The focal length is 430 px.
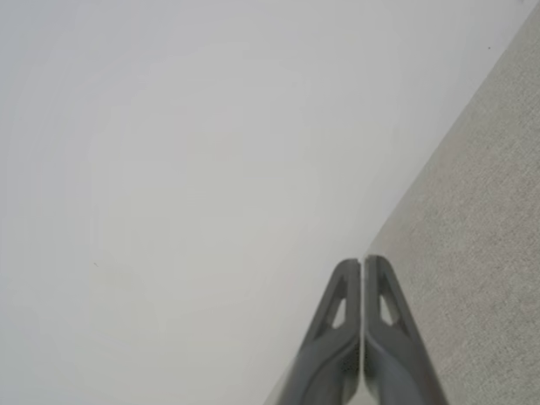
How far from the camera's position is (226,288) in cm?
75.2

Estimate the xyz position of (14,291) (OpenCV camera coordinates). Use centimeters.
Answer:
(-40.9, 14.4, 78.2)

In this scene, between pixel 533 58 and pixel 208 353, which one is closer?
pixel 533 58

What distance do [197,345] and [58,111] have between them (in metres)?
0.456

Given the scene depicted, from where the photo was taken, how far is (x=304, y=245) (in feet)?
2.290

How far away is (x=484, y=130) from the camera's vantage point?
1.061 feet

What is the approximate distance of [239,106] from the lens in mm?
598

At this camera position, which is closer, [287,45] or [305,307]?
[287,45]

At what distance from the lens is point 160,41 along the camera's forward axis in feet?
1.833

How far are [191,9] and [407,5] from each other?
26.6cm

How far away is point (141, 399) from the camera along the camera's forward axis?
91.0cm

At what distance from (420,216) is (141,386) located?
726 millimetres

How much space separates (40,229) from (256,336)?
38.6 centimetres

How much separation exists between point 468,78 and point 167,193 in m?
0.458

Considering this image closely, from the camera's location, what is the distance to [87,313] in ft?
2.618

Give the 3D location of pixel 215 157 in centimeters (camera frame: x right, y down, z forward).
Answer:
(-7.6, -6.3, 63.6)

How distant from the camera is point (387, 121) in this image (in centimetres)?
58.9

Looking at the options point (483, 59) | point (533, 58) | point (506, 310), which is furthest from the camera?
point (483, 59)

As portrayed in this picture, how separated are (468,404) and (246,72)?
471mm

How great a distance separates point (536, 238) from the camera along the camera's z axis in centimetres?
21.7

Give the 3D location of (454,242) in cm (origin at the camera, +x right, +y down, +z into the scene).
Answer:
(13.4, 3.0, 29.8)

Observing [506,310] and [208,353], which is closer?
[506,310]

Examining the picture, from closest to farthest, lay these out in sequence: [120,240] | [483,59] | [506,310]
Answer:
[506,310] → [483,59] → [120,240]
